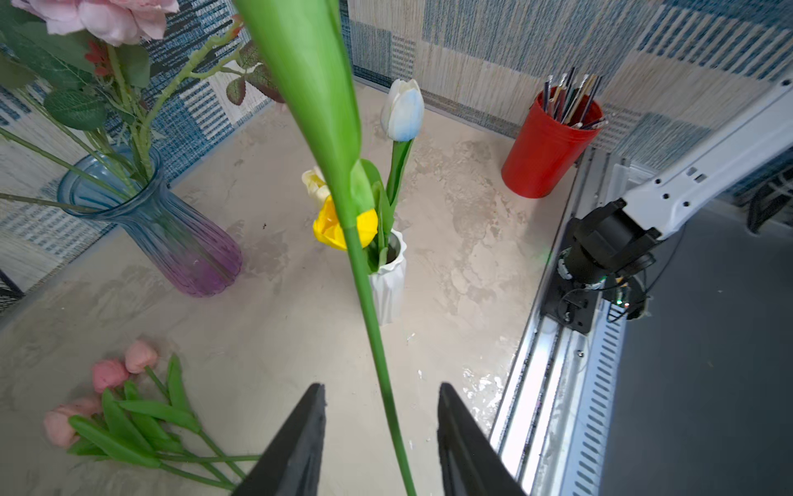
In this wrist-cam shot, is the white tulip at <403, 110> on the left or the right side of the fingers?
right
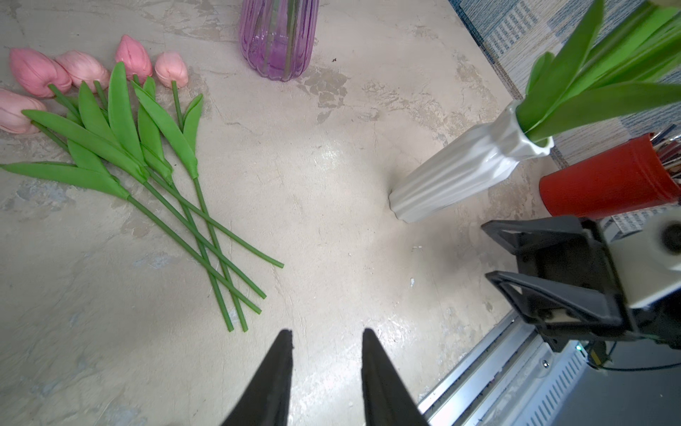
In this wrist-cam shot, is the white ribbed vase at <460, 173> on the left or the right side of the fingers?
right
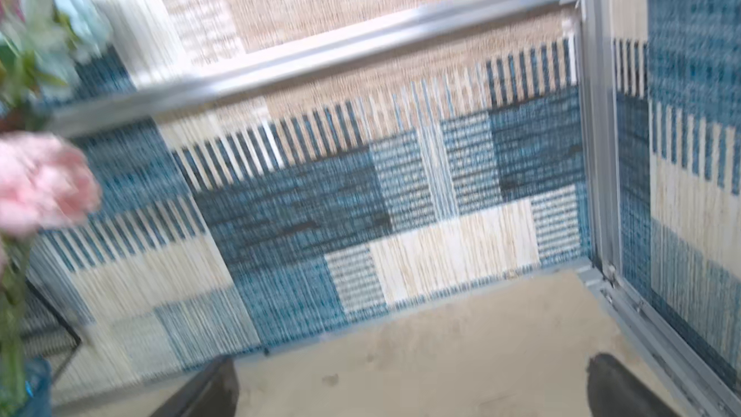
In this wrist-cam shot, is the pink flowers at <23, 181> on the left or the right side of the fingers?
left
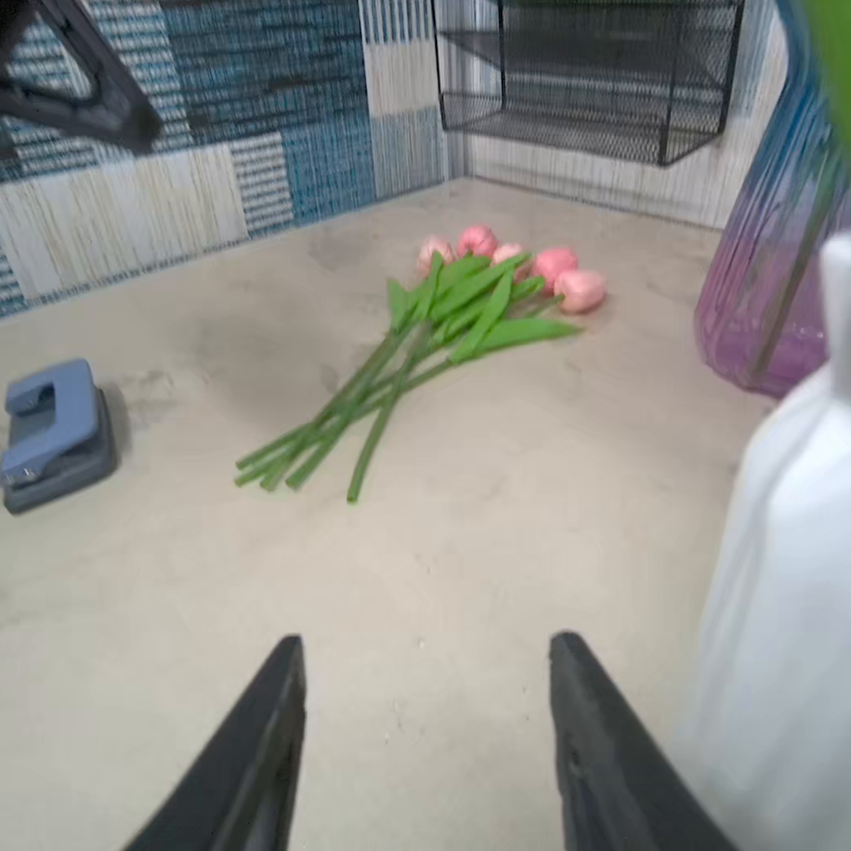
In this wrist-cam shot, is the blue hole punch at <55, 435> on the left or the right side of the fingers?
left
